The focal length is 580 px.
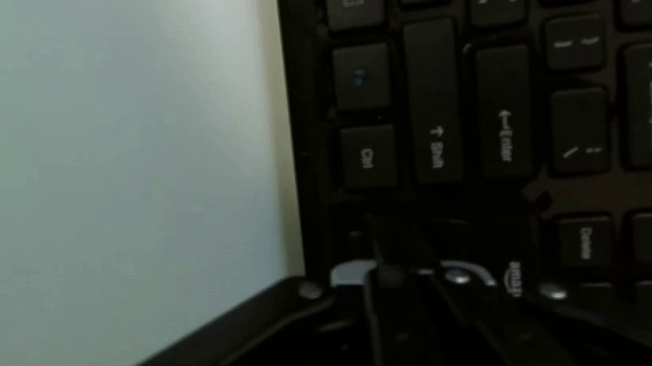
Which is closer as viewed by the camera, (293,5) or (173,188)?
(293,5)

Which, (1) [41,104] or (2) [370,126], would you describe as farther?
(1) [41,104]

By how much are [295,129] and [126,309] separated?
9.2 centimetres

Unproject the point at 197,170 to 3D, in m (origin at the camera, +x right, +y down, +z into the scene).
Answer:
(-0.044, -0.004, 0.196)

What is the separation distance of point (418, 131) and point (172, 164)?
0.278 feet

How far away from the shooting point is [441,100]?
0.554 feet

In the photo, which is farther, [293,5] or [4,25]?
[4,25]

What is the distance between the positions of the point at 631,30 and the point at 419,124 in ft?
0.194

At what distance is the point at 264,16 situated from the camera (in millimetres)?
189

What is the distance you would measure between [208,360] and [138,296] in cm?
11.8

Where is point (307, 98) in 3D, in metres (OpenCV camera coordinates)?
(-0.006, -0.026, 0.177)

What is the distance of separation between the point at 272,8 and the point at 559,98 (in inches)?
3.60

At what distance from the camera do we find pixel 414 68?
169 millimetres

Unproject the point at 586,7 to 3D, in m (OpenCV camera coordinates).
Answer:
(0.070, -0.047, 0.163)

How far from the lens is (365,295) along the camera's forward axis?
0.124 m

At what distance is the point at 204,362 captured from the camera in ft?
0.315

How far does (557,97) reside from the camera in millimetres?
164

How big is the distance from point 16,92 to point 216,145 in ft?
0.246

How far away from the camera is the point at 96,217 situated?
0.661 feet

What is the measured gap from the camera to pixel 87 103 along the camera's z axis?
19.7 cm

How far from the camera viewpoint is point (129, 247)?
20.2 centimetres
